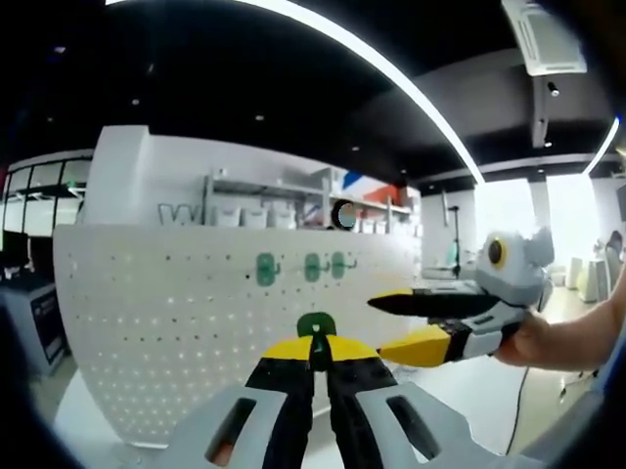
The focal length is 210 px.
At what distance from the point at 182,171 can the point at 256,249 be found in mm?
2652

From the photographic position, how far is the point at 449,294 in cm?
17.8

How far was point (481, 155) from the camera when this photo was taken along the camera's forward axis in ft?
9.872

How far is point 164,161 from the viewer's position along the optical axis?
2004mm

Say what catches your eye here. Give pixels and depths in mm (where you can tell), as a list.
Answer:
- white counter (73,425)
- pegboard (167,322): 191 mm

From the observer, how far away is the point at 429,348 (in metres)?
0.106

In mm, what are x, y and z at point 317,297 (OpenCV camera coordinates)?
(2, 92, 319)

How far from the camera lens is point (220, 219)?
1901mm

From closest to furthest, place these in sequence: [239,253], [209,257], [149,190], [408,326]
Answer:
[209,257] → [239,253] → [408,326] → [149,190]

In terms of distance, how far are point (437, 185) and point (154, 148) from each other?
5.720 meters

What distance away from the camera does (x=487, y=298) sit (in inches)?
5.91

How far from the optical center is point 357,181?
3.865m

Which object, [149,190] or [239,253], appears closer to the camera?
[239,253]

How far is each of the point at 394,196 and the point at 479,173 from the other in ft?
7.120

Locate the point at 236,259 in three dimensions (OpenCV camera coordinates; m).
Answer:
(-0.101, 0.025, 0.249)

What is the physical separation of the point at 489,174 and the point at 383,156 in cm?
298.8

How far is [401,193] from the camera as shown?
4.608 metres
